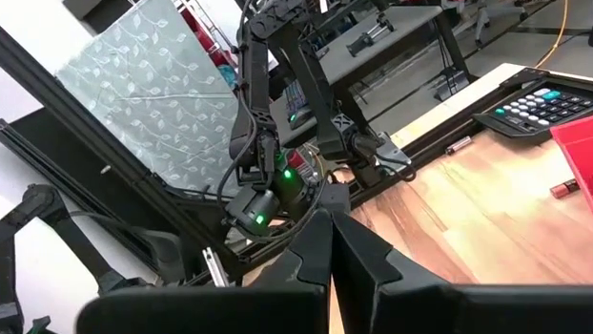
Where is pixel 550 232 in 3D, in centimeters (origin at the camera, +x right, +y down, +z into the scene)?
(31.4, 8.1, 36.9)

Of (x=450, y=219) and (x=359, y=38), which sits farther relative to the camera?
(x=359, y=38)

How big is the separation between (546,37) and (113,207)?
3.626 metres

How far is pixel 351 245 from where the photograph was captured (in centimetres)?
7.6

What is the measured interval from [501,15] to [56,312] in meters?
4.686

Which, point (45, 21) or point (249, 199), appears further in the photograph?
point (45, 21)

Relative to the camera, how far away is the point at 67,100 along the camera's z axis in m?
0.519

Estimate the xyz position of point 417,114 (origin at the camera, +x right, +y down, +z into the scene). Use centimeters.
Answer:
(99.8, -43.0, 252.7)

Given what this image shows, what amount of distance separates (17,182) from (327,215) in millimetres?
3004

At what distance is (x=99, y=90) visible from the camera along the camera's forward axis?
2.025 meters

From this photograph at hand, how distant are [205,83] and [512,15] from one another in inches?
110.92

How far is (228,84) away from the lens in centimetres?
210.7

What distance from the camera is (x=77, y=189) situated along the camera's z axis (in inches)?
96.23

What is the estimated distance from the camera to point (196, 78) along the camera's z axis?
6.739ft

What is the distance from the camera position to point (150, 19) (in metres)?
1.895

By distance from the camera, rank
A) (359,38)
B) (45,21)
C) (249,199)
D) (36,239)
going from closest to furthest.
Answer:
(249,199) < (359,38) < (36,239) < (45,21)

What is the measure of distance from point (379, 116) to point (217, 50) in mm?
1598

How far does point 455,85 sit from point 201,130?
202.0cm

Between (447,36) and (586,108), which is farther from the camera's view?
(447,36)

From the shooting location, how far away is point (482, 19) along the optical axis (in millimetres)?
2837

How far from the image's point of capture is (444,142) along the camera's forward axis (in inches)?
23.85

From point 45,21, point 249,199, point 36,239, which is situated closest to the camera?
point 249,199

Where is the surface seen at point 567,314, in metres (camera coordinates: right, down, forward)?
(0.030, 0.017, 0.033)
